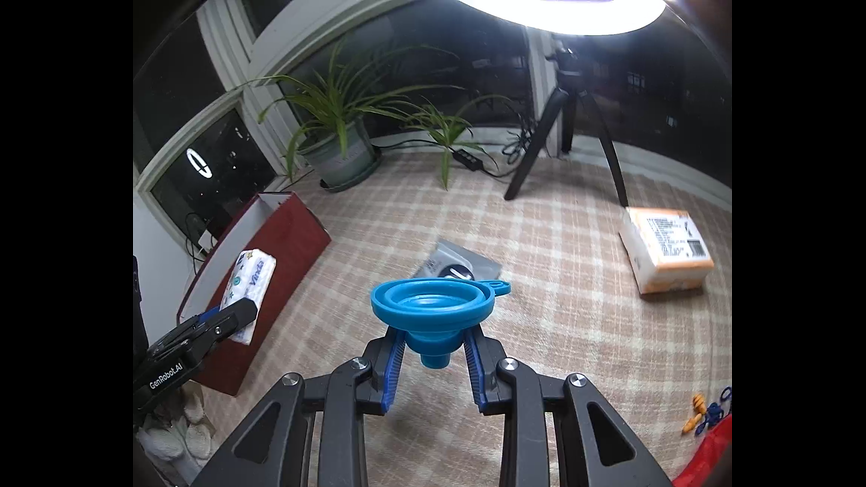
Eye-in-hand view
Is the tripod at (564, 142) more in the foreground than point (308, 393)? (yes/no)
no

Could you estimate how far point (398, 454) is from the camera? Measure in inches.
5.7 inches

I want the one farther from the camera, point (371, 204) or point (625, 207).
point (371, 204)

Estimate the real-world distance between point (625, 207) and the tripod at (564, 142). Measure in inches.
5.6 inches

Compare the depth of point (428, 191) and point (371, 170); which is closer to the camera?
point (428, 191)

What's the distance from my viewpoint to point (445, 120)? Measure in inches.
11.8 inches

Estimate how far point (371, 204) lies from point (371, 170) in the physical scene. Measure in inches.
4.3 inches

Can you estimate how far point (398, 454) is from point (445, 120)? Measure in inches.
16.0 inches

